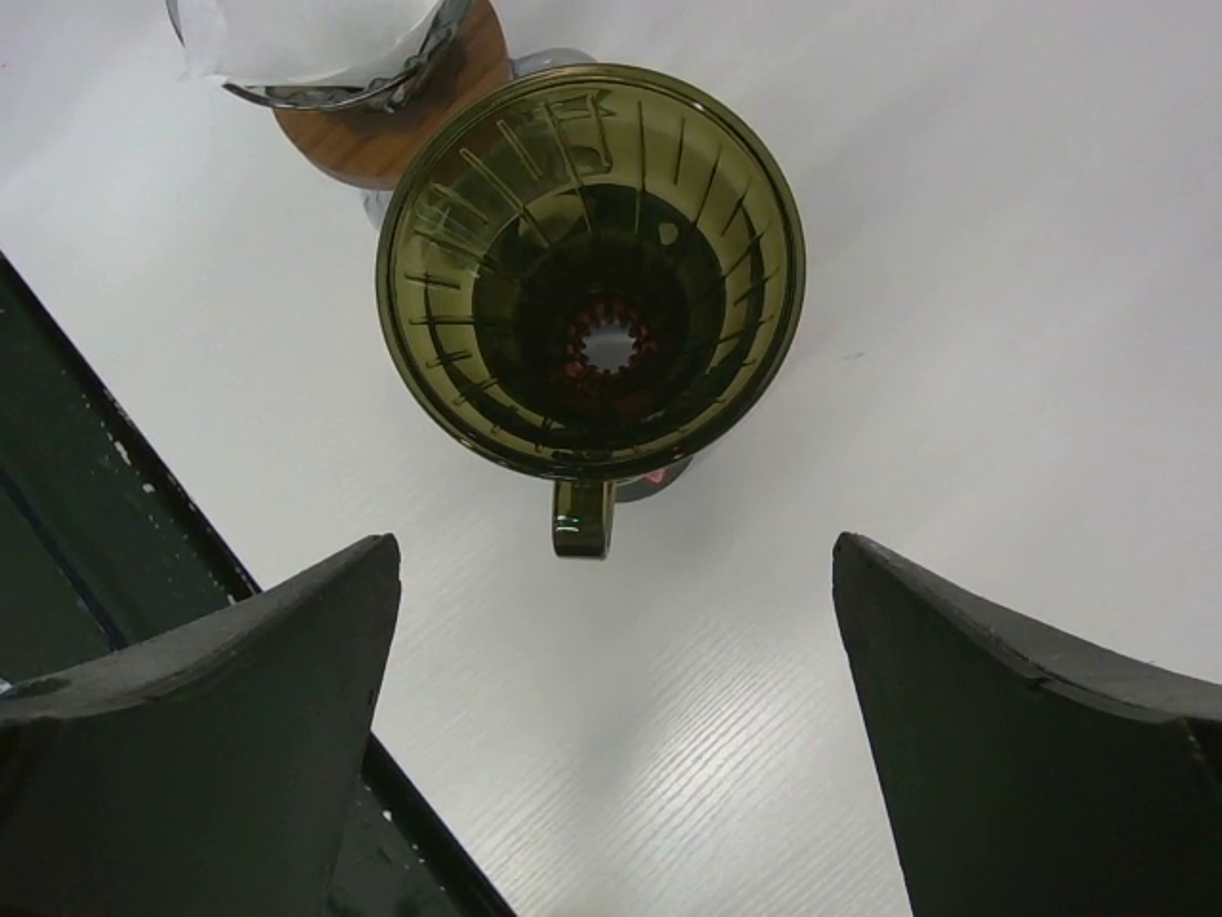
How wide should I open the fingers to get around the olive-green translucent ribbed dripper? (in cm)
About 10.4cm, judging by the image.
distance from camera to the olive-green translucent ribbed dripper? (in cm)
Depth: 24.9cm.
